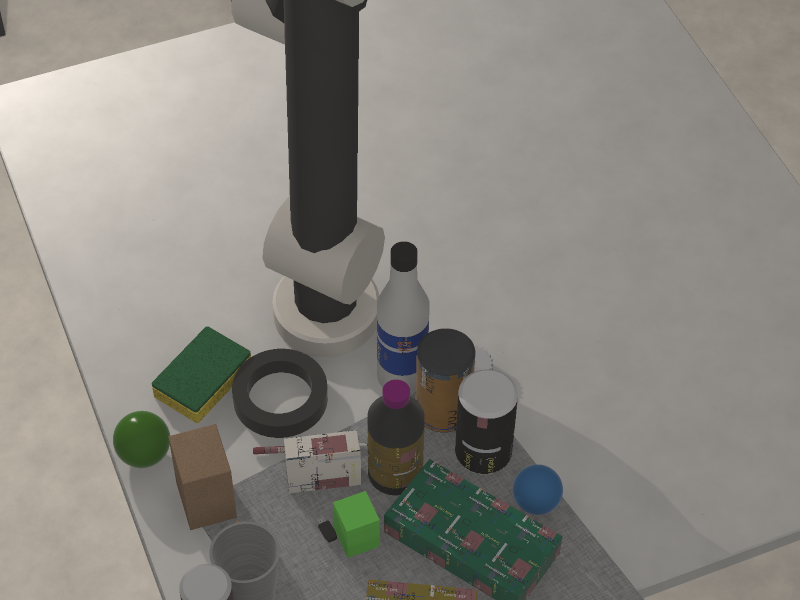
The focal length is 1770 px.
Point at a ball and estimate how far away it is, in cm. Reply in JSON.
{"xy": [141, 439], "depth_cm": 199.4}
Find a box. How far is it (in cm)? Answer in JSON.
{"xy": [323, 461], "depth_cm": 197.6}
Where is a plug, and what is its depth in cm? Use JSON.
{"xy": [327, 530], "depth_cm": 198.0}
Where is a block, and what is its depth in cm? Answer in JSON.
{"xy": [356, 524], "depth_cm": 192.8}
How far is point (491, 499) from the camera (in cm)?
197.1
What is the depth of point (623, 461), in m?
2.05
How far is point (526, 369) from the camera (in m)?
2.13
